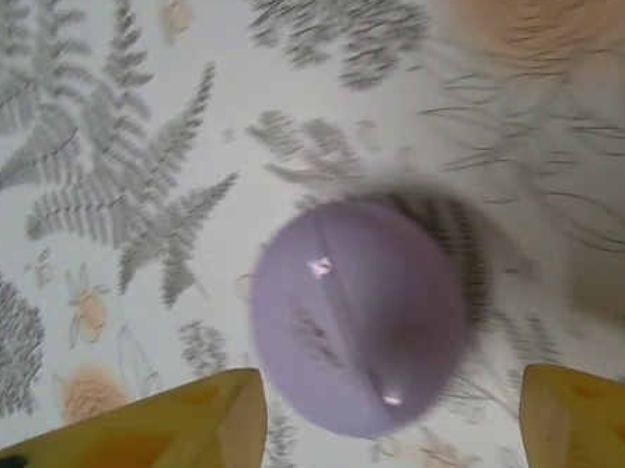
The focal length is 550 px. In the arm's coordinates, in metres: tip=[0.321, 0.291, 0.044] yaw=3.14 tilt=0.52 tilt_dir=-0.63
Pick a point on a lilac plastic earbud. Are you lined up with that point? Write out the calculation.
Lilac plastic earbud: at (359, 317)
Going straight down, the gripper lands at: (420, 360)
Offset right in the image ~ -0.009 m
Offset up in the image ~ 0.009 m
Image right, in the arm's axes = (cos(yaw), sin(yaw)) = (cos(3.14), sin(3.14)) = (-1.000, 0.002)
Image up, in the arm's axes = (-sin(yaw), cos(yaw)) = (-0.002, -1.000)
Move = offset right * image right + offset up * image up = -0.009 * (-1.000, 0.002) + 0.009 * (-0.002, -1.000) = (0.009, -0.009) m
New position = tip + move = (0.321, 0.291) + (0.009, -0.009) = (0.330, 0.282) m
Distance to move = sqrt(0.009**2 + (-0.009)**2) = 0.013 m
Lined up (within 0.02 m)? 0.013 < 0.02, so yes
